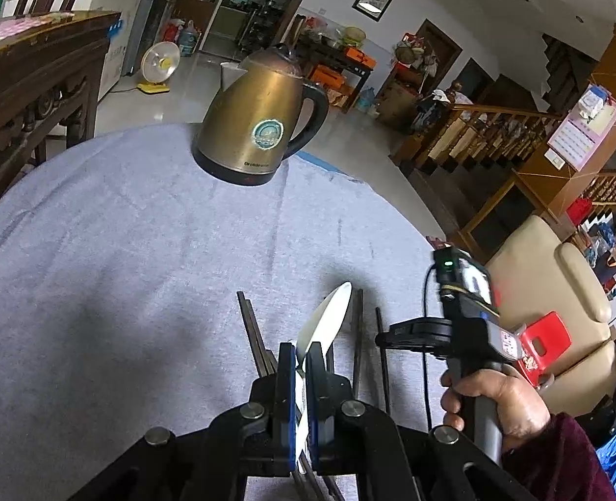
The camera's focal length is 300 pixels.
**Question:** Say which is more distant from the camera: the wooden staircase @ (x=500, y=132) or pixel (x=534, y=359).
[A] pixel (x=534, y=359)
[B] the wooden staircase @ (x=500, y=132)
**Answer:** B

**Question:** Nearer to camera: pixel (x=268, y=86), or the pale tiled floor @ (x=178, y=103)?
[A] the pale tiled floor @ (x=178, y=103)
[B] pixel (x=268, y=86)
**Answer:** B

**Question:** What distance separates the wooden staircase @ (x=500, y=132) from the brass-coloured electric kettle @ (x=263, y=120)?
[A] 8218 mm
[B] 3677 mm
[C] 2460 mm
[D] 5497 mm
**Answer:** B

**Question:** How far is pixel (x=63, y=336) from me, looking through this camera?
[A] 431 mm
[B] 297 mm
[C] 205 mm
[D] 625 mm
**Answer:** C

